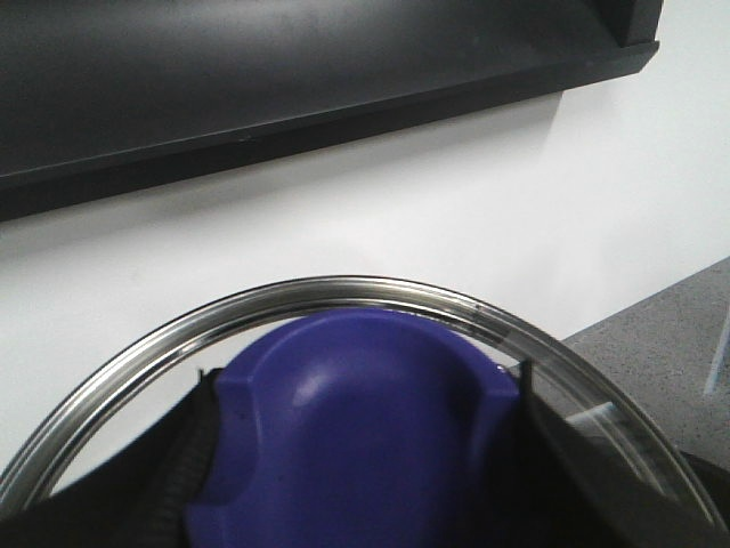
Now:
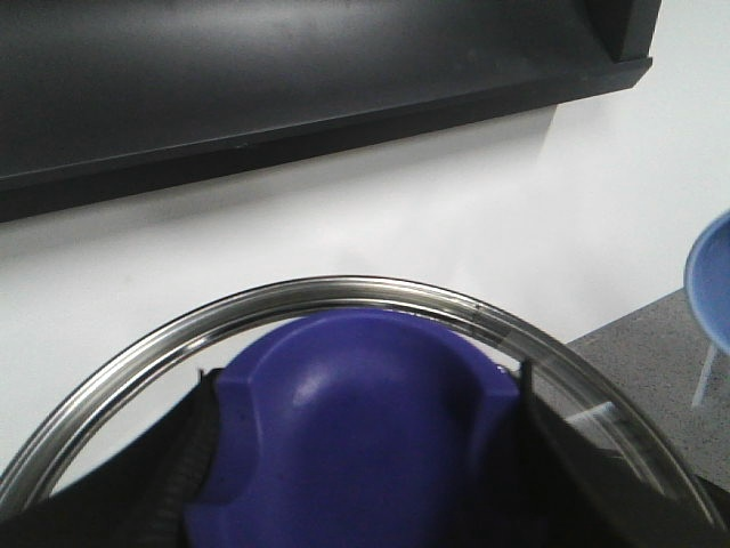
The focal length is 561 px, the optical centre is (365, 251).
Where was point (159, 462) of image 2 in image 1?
on the gripper
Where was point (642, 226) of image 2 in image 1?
[651, 213]
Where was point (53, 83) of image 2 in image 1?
[53, 80]
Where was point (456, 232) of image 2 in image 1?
[463, 222]
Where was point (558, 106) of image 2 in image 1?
[563, 93]
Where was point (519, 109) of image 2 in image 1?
[524, 96]
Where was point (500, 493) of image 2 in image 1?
on the gripper
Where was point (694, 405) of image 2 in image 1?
[705, 393]
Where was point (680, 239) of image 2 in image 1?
[690, 225]
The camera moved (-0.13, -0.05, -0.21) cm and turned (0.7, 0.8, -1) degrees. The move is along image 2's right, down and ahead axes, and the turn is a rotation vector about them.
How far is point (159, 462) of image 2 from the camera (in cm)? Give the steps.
In image 1: it moves with the camera, so can't triangulate
Estimated depth ~ 7.6 cm
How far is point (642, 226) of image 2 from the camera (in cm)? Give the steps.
In image 1: (651, 213)
Lens distortion: small
With the camera's turn undone = (651, 213) rotated by (-0.7, -0.8, 1) degrees = (642, 225)
Disparity in y = 225 - 226 = -1 px, too small to triangulate
Estimated depth ~ 62.6 cm
